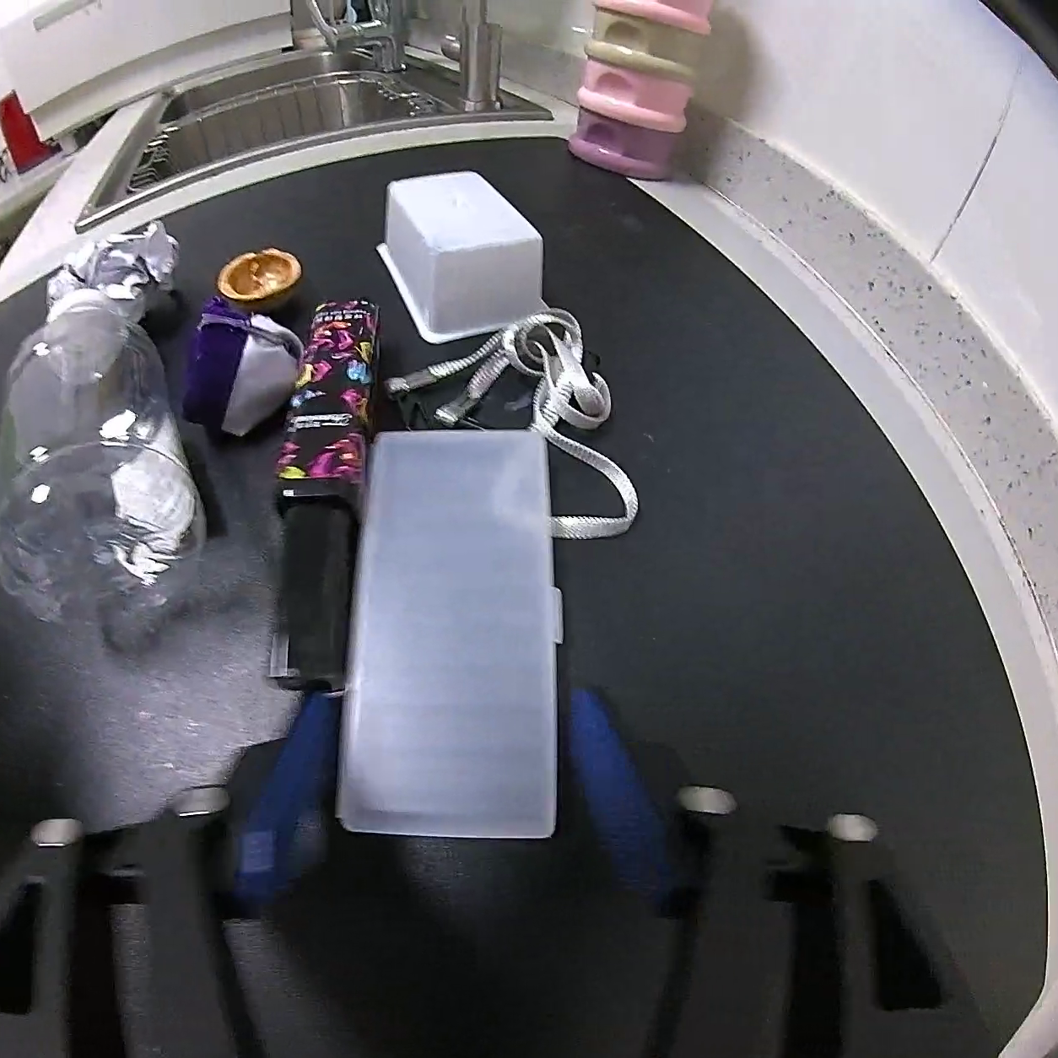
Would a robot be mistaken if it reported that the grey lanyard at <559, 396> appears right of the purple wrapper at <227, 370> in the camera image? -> no
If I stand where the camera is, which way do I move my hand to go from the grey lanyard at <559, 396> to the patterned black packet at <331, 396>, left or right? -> left
